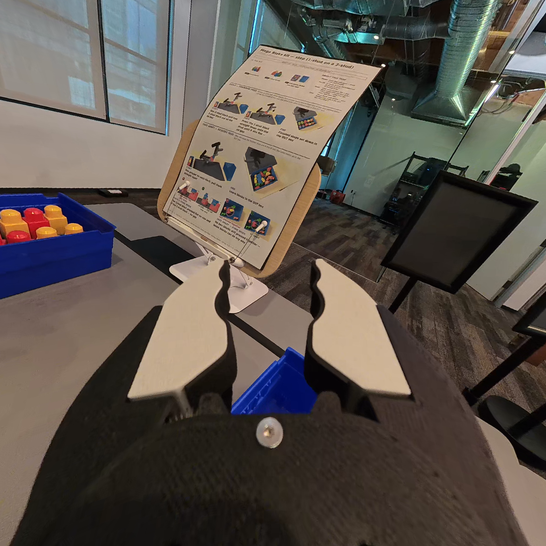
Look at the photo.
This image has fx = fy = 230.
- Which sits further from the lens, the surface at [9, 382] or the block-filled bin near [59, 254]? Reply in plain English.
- Between the block-filled bin near [59, 254] and the surface at [9, 382], the one lying at greater depth is the block-filled bin near [59, 254].
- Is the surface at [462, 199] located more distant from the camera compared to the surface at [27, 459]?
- yes
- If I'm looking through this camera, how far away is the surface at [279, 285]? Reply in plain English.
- As far as I can tell, the surface at [279, 285] is 2.05 meters from the camera.
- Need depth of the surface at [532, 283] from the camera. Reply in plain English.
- From the lens, the surface at [532, 283] is about 2.90 meters away.
